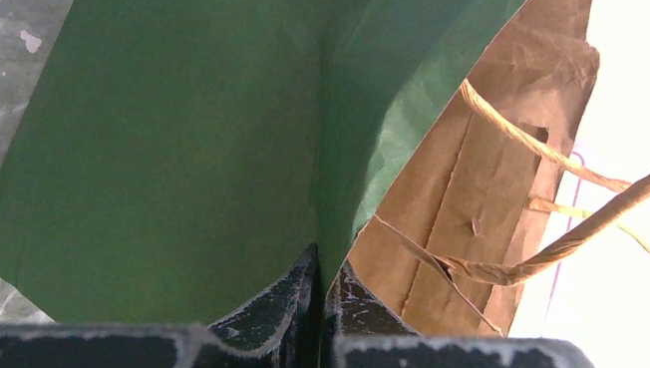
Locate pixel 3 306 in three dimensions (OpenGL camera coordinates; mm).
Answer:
(-208, -80, -281)

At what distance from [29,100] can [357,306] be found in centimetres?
28.8

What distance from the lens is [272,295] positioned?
9.7cm

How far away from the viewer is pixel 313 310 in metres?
0.088

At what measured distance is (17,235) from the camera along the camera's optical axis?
259 millimetres

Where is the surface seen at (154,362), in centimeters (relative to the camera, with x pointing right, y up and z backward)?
(-1.3, -1.4, -3.3)

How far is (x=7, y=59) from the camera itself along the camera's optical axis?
0.271 metres

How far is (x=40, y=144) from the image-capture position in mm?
261

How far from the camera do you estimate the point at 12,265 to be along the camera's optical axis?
261mm

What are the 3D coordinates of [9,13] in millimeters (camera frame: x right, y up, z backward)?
(-192, 103, -270)

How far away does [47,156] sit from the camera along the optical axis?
10.03 inches

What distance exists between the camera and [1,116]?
271 millimetres

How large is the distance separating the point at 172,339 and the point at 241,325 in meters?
0.048

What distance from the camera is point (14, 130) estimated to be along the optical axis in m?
0.278
